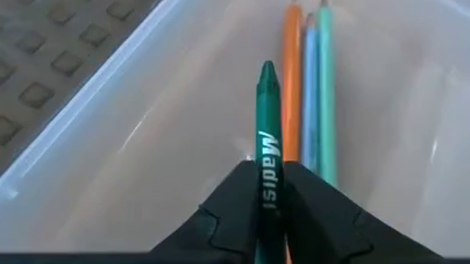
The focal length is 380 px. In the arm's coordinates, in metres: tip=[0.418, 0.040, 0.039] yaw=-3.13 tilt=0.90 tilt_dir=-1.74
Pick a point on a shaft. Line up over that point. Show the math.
Shaft: pixel (268, 162)
Where the gripper would land: (248, 214)
Offset right in the picture ≈ -0.005 m, after correcting for the viewing angle (in raw pixels, the point is right of the landing spot)
Offset up in the picture ≈ 0.001 m
Picture right, in the arm's axes = (cos(yaw), sin(yaw)) = (cos(-3.13), sin(-3.13)) = (-1.000, -0.012)
Picture up, in the arm's axes = (-sin(yaw), cos(yaw)) = (0.012, -1.000)
Move = offset right × picture right + offset up × picture up = -0.005 × (-1.000, -0.012) + 0.001 × (0.012, -1.000) = (0.005, -0.001) m
Goal = tip + move = (0.418, 0.040) + (0.005, -0.001) = (0.423, 0.039) m
Distance to move = √(0.005² + (-0.001)²) = 0.005 m
Lined up before the move (within 0.02 m)? 0.005 < 0.02, so yes
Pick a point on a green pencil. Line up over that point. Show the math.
Green pencil: pixel (267, 119)
Where the gripper would land: (248, 214)
Offset right in the picture ≈ -0.005 m, after correcting for the viewing angle (in raw pixels, the point is right of the landing spot)
Offset up in the picture ≈ 0.015 m
Picture right, in the arm's axes = (cos(yaw), sin(yaw)) = (cos(-3.13), sin(-3.13)) = (-1.000, -0.012)
Picture up, in the arm's axes = (-sin(yaw), cos(yaw)) = (0.012, -1.000)
Move = offset right × picture right + offset up × picture up = -0.005 × (-1.000, -0.012) + 0.015 × (0.012, -1.000) = (0.005, -0.015) m
Goal = tip + move = (0.418, 0.040) + (0.005, -0.015) = (0.423, 0.025) m
Distance to move = √(0.005² + (-0.015)²) = 0.016 m
Lined up before the move (within 0.02 m)? 0.016 < 0.02, so yes
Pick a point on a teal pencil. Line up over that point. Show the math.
Teal pencil: pixel (326, 78)
Where the gripper would land: (248, 214)
Offset right in the picture ≈ 0.031 m
Offset up in the picture ≈ 0.055 m
Picture right, in the arm's axes = (cos(yaw), sin(yaw)) = (cos(-3.13), sin(-3.13)) = (-1.000, -0.012)
Picture up, in the arm's axes = (-sin(yaw), cos(yaw)) = (0.012, -1.000)
Move = offset right × picture right + offset up × picture up = 0.031 × (-1.000, -0.012) + 0.055 × (0.012, -1.000) = (-0.030, -0.055) m
Goal = tip + move = (0.418, 0.040) + (-0.030, -0.055) = (0.388, -0.015) m
Distance to move = √((-0.030)² + (-0.055)²) = 0.063 m
Lined up before the move (within 0.02 m)? 0.063 ≥ 0.02, so no
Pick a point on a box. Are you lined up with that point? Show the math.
Box: pixel (424, 101)
Where the gripper would land: (248, 214)
Offset right in the picture ≈ 0.086 m
Offset up in the picture ≈ 0.058 m
Picture right, in the arm's axes = (cos(yaw), sin(yaw)) = (cos(-3.13), sin(-3.13)) = (-1.000, -0.012)
Picture up, in the arm's axes = (-sin(yaw), cos(yaw)) = (0.012, -1.000)
Move = offset right × picture right + offset up × picture up = 0.086 × (-1.000, -0.012) + 0.058 × (0.012, -1.000) = (-0.085, -0.059) m
Goal = tip + move = (0.418, 0.040) + (-0.085, -0.059) = (0.333, -0.019) m
Distance to move = √((-0.085)² + (-0.059)²) = 0.103 m
Lined up (within 0.02 m)? 0.103 ≥ 0.02, so no
